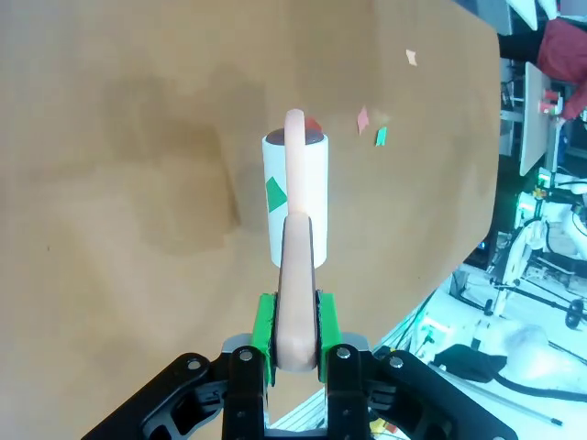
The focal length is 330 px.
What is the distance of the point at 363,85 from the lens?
1.177 feet

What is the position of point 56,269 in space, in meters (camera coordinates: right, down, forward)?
(-0.170, 0.032, 0.196)

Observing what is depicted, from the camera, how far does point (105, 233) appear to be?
21.8 cm

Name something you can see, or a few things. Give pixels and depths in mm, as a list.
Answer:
- lint roller [295,196]: 180 mm
- paper scraps [381,137]: 404 mm

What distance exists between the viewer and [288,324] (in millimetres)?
120

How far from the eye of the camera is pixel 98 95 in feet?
0.619

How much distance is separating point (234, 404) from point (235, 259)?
8.80 inches

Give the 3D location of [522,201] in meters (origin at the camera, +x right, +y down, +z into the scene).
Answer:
(1.297, -0.135, 1.569)

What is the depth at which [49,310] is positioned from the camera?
19.6 cm

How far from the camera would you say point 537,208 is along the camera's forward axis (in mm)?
1510

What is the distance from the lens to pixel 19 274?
17.6 centimetres

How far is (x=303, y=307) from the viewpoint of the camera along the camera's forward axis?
12.7 centimetres

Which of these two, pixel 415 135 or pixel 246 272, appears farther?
pixel 415 135

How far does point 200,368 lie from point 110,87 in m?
0.196

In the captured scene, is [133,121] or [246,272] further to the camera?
[246,272]

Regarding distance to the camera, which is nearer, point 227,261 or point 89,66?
point 89,66

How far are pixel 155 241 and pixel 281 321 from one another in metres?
0.164

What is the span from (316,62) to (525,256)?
242.4 cm
